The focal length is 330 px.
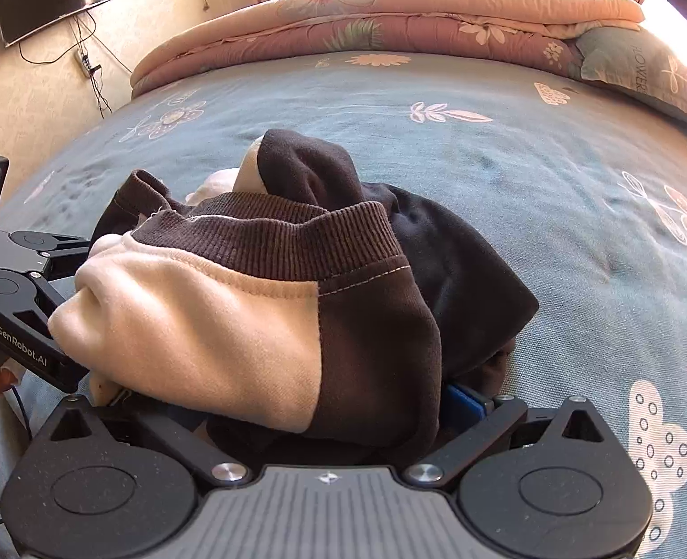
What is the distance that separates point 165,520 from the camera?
0.122ft

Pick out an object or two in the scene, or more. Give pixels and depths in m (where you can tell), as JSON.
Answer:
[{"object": "folded pink quilt", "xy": [384, 32], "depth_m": 0.700}, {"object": "screen", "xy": [49, 9]}]

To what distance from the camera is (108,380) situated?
0.073 m

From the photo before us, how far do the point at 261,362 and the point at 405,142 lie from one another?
33.2 cm

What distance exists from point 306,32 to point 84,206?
771mm

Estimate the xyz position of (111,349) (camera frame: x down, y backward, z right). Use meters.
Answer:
(0.017, -0.069, -0.060)

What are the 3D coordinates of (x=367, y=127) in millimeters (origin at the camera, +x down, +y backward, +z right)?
(-191, -389, 32)

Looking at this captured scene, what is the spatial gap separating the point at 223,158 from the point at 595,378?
1.444 feet

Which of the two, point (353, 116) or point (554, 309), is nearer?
point (554, 309)

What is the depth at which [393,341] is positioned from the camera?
0.095 meters

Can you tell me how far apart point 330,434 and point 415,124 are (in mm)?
387

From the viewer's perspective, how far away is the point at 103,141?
0.646 metres

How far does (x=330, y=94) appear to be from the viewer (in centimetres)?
50.0

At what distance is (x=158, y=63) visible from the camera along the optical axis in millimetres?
1013

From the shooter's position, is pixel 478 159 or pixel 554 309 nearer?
pixel 554 309

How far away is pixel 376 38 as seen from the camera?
72.0 centimetres

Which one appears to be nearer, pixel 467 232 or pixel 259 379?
pixel 259 379

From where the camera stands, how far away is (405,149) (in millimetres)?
339
